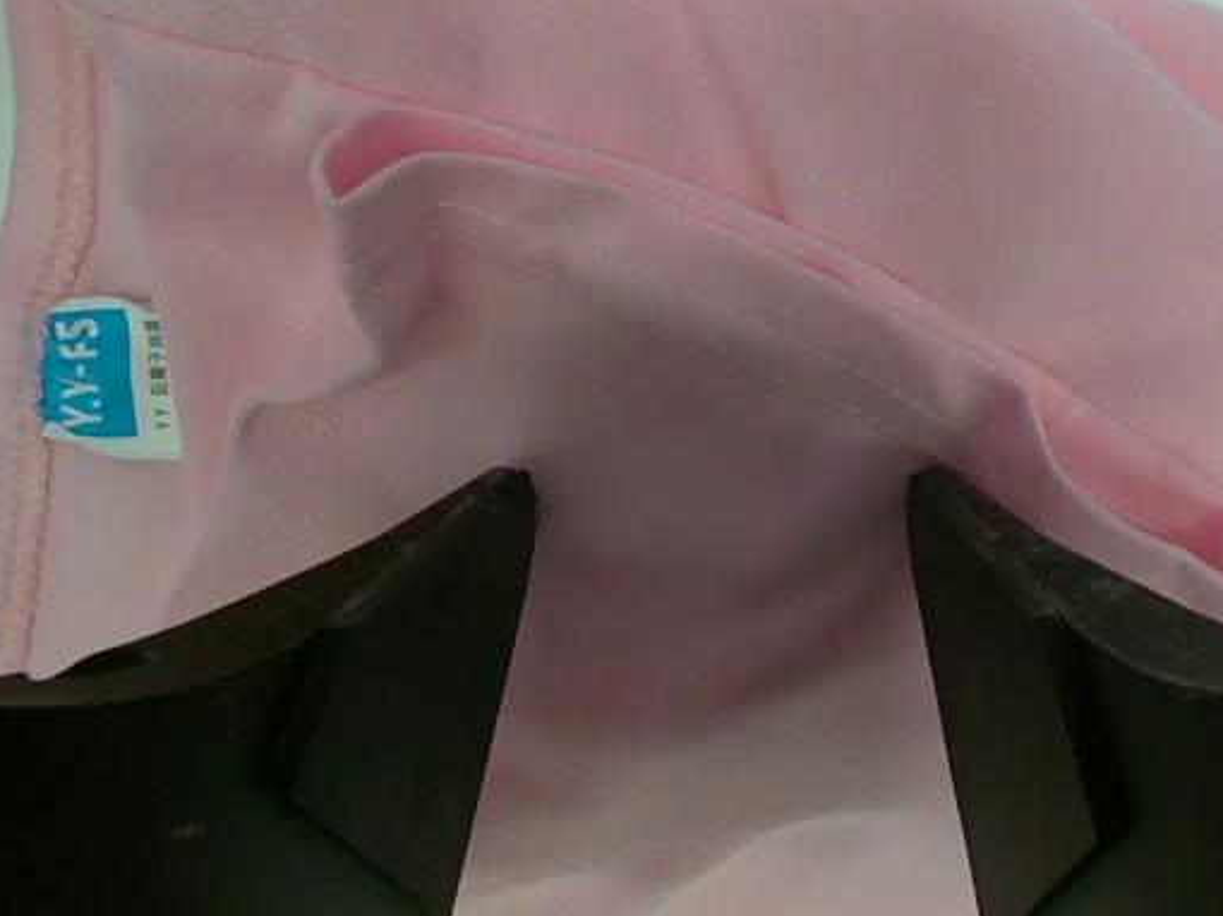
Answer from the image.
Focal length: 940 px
- Where along the depth axis is the blue neck label, counting from the camera, in mm? Just the number.
= 138
- Does the blue neck label fit in 8 mm of space side to side?
= No.
- Tell me how far it is between the cloth at (770, 193) and the blue neck label at (111, 380). Measure in mm. Just the number.
= 101
